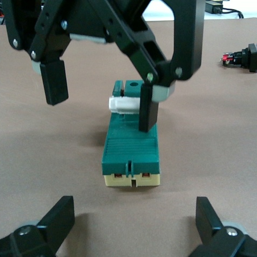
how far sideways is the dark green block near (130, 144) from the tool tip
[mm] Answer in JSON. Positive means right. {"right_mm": -3}
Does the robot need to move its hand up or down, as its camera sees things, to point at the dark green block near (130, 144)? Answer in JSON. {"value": "up"}
